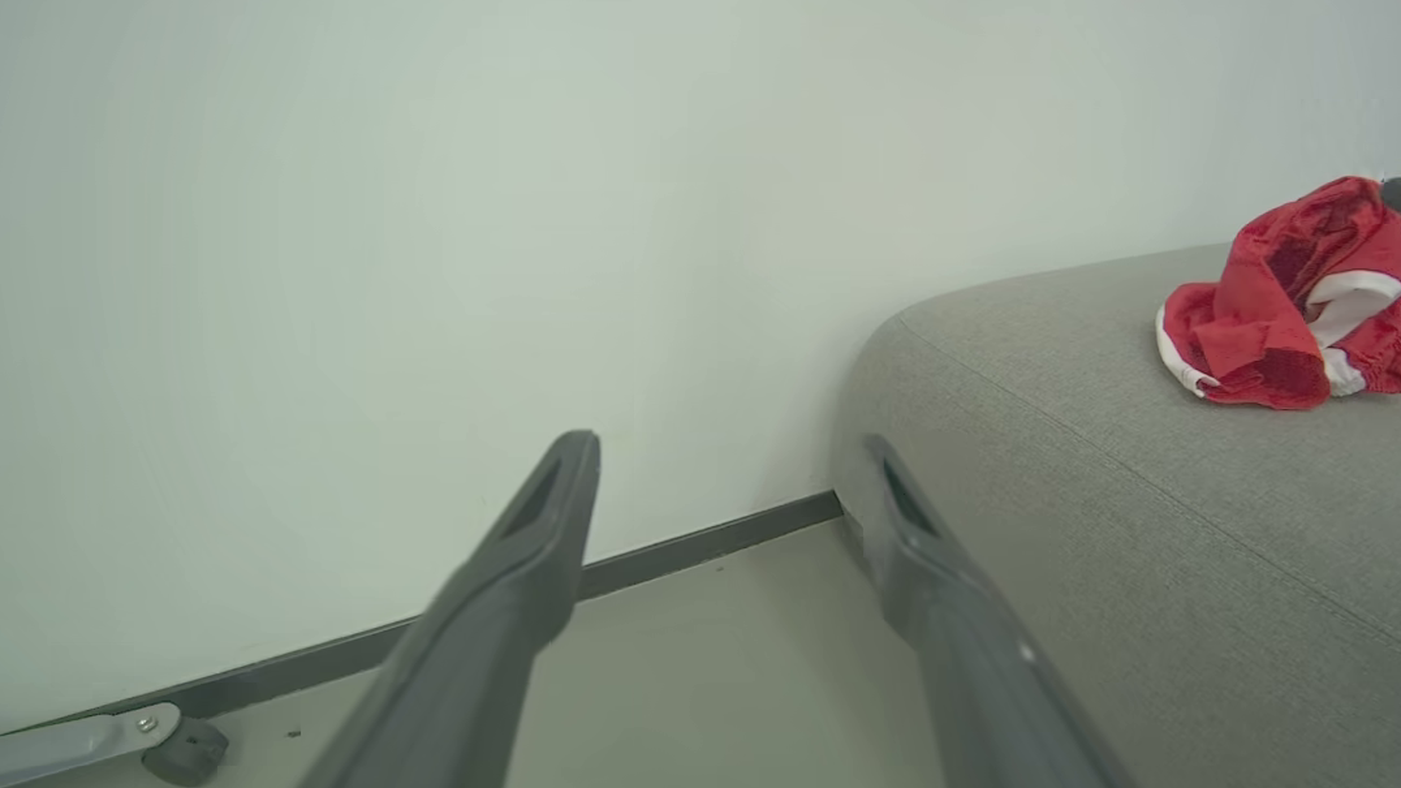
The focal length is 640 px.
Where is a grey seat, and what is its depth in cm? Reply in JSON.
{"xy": [1185, 517], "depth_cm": 39.0}
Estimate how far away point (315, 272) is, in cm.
46.3
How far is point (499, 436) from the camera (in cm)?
59.8
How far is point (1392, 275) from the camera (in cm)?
38.1
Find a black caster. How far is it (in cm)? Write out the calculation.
Pixel: (185, 750)
Endpoints: (163, 780), (216, 726)
Size in the image = sqrt((216 - 163)**2 + (780 - 726)**2) = 76 px
Actual size ~ 6.4 cm
Distance = focal length * actual size / size in the image = 640 * 6.4 / 76 = 53.9 cm
